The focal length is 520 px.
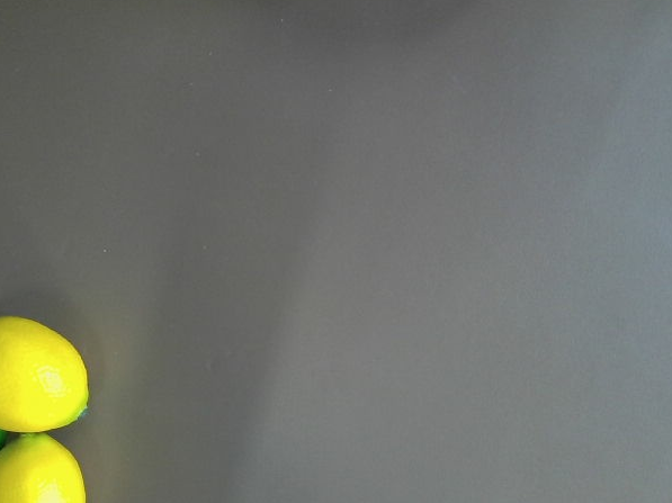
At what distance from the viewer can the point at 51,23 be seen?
36.6 cm

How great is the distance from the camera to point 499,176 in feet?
1.17

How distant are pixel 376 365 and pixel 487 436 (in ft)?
0.31

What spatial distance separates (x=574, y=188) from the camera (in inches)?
14.01

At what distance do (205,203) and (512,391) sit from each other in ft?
0.83

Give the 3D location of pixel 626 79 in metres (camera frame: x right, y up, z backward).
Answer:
(0.197, 0.117, -0.351)

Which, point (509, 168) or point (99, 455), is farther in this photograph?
point (99, 455)

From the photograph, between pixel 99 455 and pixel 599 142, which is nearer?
pixel 599 142

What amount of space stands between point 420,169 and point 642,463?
25.9 centimetres

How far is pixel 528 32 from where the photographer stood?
1.155ft

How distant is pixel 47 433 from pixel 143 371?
3.40 inches

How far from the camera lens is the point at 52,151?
0.37 m

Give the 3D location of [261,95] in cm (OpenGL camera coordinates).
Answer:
(-5.2, 10.9, -36.2)

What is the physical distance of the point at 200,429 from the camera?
0.38m

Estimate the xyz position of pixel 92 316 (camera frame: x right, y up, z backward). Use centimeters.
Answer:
(-17.5, -4.7, -37.5)

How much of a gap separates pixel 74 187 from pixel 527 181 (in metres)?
0.32

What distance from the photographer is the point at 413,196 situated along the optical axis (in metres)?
0.36

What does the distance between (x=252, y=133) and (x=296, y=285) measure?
0.11m

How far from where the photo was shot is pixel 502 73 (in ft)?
1.16

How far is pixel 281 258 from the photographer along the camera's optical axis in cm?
36.7
